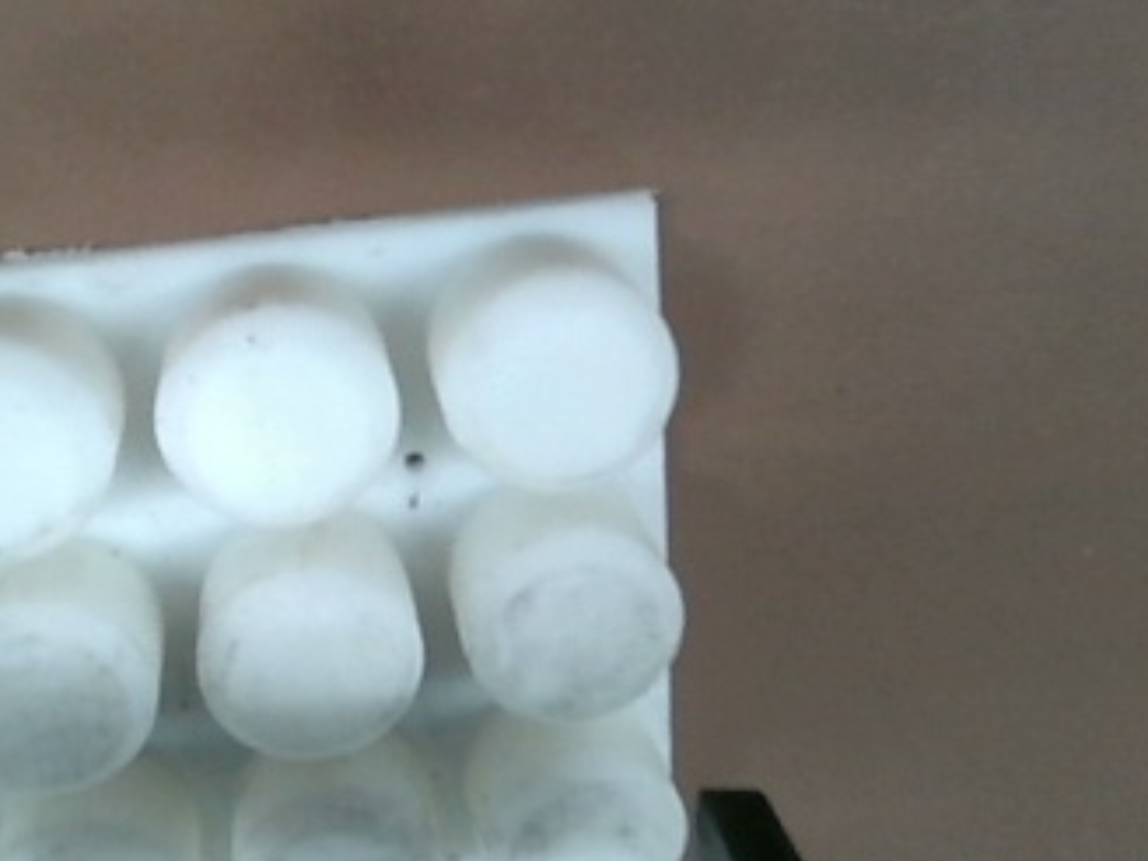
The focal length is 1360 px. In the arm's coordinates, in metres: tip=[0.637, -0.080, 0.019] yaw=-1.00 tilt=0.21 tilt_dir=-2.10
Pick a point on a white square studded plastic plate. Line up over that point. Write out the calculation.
White square studded plastic plate: at (229, 582)
Going straight down, the gripper lands at: (306, 787)
Gap right in the image ≈ -0.009 m
Gap up in the image ≈ 0.027 m
Image right, in the arm's axes = (cos(yaw), sin(yaw)) = (cos(-1.00), sin(-1.00)) = (0.540, -0.841)
Image up, in the arm's axes = (-sin(yaw), cos(yaw)) = (0.841, 0.540)
Move = gap right · image right + gap up · image up = -0.009 · (0.540, -0.841) + 0.027 · (0.841, 0.540) = (0.018, 0.022) m
Goal = tip + move = (0.637, -0.080) + (0.018, 0.022) = (0.655, -0.058) m
Distance to move = √(0.018² + 0.022²) = 0.028 m
Lined up already (within 0.02 m)? 0.028 ≥ 0.02, so no
